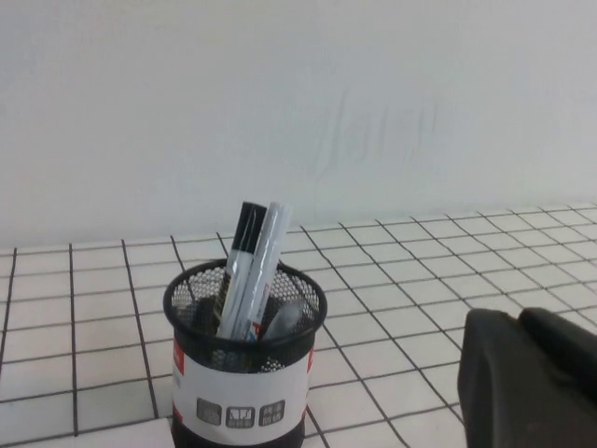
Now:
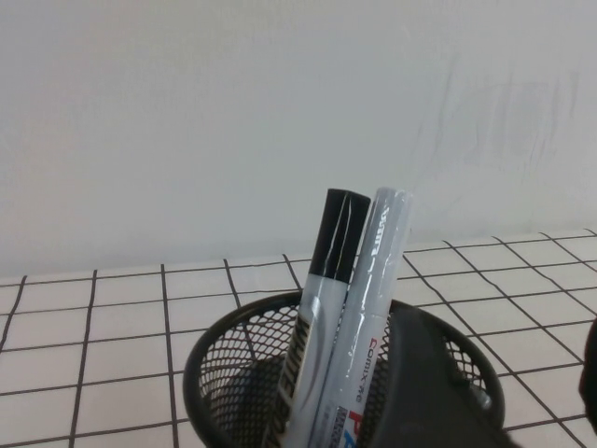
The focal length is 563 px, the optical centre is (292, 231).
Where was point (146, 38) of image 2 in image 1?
[114, 71]
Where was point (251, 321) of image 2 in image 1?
[197, 275]
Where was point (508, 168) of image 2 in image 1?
[386, 168]
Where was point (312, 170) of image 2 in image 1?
[239, 168]
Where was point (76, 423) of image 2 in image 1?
[74, 345]
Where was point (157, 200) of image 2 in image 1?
[119, 190]
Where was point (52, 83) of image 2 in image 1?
[40, 102]
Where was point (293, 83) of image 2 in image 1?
[224, 104]
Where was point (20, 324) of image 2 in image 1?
[19, 284]
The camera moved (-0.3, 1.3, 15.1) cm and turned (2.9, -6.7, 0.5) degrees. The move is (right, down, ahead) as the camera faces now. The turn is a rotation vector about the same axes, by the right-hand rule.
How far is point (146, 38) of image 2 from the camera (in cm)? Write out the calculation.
In image 1: (114, 71)
Lens distortion: small
With the camera's turn undone = (114, 71) rotated by (-2.9, 6.7, -0.5) degrees = (185, 107)
Shift in y = 107 - 38 = 69 px
Pixels from centre = 107 - 231 = -124 px
Depth = (focal length × move down - pixels from centre × move ahead) / shift = (563 × 1.3 - (-124) × 15.1) / 69 = (731.9 - (-1872.4)) / 69 = 2604.3 / 69 = 37.7 cm
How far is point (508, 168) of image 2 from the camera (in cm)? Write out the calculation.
In image 1: (386, 168)
Lens distortion: small
With the camera's turn undone = (386, 168) rotated by (-2.9, 6.7, -0.5) degrees = (454, 194)
Shift in x = 454 - 508 = -54 px
Pixels from centre = 454 - 292 = 162 px
Depth = (focal length × move right - pixels from centre × move ahead) / shift = (563 × (-0.3) - 162 × 15.1) / (-54) = (-168.9 - 2446.2) / (-54) = -2615.1 / (-54) = 48.4 cm
